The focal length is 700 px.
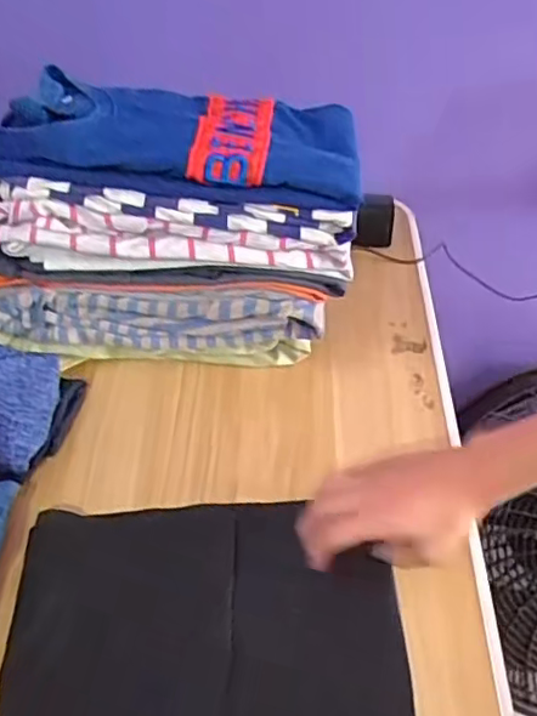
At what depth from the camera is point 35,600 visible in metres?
0.470

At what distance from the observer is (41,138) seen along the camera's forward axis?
546mm

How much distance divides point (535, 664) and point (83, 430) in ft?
2.378

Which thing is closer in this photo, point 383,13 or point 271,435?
point 271,435

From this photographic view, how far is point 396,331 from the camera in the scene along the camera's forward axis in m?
0.685

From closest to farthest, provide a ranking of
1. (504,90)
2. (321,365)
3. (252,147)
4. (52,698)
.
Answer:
1. (52,698)
2. (252,147)
3. (321,365)
4. (504,90)

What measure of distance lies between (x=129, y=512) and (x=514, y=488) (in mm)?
281

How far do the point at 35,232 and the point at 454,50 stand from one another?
0.478 m

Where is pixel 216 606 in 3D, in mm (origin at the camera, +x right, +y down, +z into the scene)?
(-34, 166, 468)

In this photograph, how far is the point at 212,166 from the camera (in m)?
0.554

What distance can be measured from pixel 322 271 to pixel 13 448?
0.938ft

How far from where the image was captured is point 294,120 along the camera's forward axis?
643mm

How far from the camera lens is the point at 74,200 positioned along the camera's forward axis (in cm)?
56.2

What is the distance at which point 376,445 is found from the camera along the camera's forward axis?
0.603 meters

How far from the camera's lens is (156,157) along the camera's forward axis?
0.551 metres

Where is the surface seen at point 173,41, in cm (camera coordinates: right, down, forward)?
(-10.7, -35.6, 79.4)

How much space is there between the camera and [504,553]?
37.47 inches

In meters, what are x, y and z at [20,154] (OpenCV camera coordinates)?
(-0.195, -0.160, 0.555)

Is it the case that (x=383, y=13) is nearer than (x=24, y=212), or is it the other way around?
(x=24, y=212)

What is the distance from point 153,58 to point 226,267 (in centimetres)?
38.6

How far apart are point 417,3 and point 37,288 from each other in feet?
1.392

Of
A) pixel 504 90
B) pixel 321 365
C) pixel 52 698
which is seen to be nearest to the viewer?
pixel 52 698
